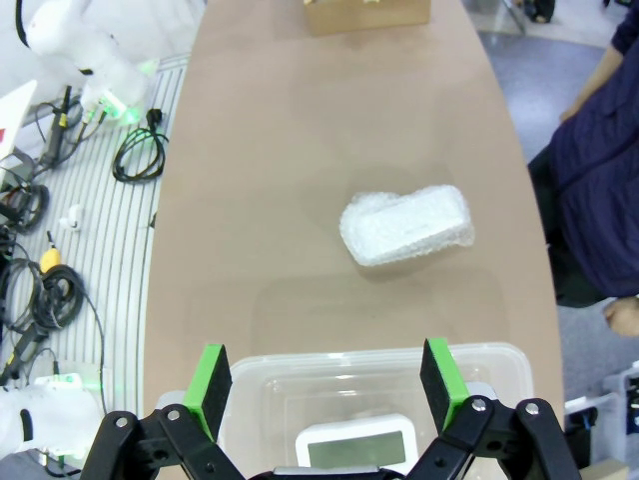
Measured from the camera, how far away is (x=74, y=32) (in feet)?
1.83

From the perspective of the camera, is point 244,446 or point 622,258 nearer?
point 244,446

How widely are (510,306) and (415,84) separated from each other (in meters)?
0.39

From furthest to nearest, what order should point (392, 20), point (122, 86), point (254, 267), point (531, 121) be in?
1. point (531, 121)
2. point (122, 86)
3. point (392, 20)
4. point (254, 267)

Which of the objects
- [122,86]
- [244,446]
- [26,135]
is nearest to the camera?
[244,446]

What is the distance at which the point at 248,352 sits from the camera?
46.9cm

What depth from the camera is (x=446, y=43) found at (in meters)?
0.59

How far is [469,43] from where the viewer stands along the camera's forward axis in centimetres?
59.0

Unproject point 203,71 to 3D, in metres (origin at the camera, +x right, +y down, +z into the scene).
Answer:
(-0.236, -0.356, 0.652)

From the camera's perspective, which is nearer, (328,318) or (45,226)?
(328,318)

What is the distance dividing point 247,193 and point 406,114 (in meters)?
0.28

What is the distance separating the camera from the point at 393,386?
1.431 ft

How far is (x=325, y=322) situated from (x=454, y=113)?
0.39 metres

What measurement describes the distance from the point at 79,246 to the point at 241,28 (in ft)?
2.02

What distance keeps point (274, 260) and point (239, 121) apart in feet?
0.86

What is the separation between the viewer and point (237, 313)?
488 millimetres

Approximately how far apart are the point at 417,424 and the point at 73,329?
713 millimetres

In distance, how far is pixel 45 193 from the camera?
77.7cm

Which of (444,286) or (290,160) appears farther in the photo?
(290,160)

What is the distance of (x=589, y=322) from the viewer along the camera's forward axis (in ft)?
3.88

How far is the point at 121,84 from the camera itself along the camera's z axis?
0.76 m

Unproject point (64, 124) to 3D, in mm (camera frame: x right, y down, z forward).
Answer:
(-729, -351, 813)

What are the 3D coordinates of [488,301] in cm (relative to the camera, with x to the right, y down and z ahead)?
(22.5, 7.1, 44.6)
